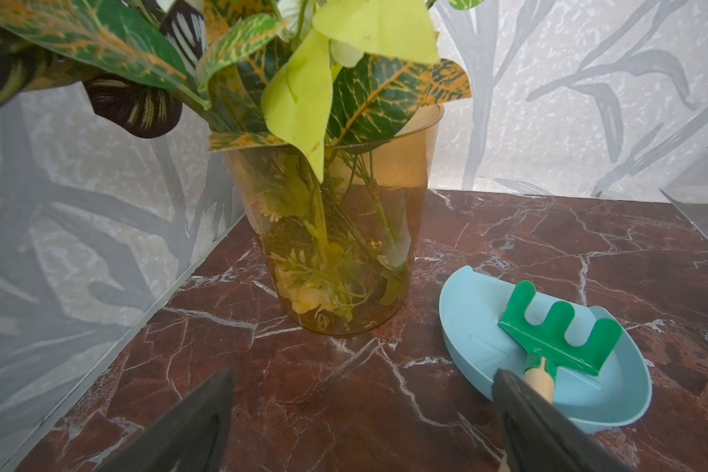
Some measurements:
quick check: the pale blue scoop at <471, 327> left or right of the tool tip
Right for the pale blue scoop at <471, 327>.
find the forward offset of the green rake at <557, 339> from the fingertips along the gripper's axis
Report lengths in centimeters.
Around 9.1 cm to go.
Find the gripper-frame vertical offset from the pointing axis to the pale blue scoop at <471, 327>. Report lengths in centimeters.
Shift 9.0 cm down.
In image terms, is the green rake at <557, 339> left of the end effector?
Nope.
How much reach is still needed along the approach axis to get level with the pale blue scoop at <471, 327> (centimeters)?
Roughly 11.6 cm.
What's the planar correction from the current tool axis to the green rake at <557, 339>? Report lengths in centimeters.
Move the gripper 15.8 cm right and 7.8 cm down.
